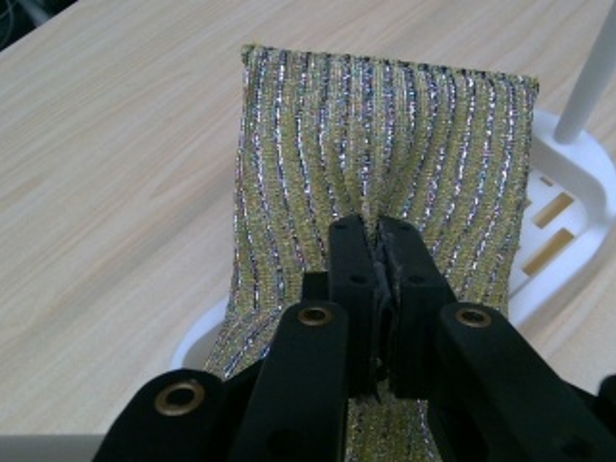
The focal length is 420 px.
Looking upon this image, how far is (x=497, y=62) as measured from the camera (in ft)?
0.609

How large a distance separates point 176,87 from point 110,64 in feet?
0.164

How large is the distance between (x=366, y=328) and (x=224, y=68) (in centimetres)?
18.2

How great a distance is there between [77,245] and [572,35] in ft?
0.800

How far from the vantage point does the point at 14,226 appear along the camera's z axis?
0.206 meters

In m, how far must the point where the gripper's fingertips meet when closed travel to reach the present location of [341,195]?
0.025

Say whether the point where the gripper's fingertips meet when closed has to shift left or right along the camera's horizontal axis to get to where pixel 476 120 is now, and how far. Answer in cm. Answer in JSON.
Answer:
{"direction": "right", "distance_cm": 3.5}

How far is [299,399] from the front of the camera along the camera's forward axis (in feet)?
0.181

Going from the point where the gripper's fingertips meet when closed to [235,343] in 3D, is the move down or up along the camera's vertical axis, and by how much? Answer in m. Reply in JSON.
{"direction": "down", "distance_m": 0.025}

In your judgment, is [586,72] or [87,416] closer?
[586,72]

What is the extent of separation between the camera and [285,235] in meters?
0.130

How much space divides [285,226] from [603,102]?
0.144m

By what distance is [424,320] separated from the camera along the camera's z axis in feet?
0.257

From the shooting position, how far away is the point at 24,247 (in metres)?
0.199

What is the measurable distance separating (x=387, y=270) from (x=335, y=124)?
0.184ft

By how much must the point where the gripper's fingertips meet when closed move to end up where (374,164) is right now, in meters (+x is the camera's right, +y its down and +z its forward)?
(0.004, -0.028, 0.013)

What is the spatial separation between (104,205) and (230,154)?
0.063 meters

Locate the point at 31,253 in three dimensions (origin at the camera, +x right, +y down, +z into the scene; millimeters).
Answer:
(-125, 10, 197)

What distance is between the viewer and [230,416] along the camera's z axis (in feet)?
0.202

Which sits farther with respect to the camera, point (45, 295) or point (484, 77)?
point (45, 295)

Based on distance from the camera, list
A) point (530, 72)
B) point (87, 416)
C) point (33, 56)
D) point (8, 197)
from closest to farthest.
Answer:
point (87, 416), point (530, 72), point (8, 197), point (33, 56)

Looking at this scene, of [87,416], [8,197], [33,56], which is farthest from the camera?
[33,56]

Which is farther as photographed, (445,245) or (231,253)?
(231,253)

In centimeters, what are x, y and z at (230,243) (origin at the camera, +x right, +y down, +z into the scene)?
(-3.2, 0.5, 17.6)

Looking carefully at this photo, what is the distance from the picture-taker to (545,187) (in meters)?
0.144

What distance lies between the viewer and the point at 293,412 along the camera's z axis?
0.173 feet

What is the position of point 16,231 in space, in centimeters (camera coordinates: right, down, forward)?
(-13.7, 0.0, 20.4)
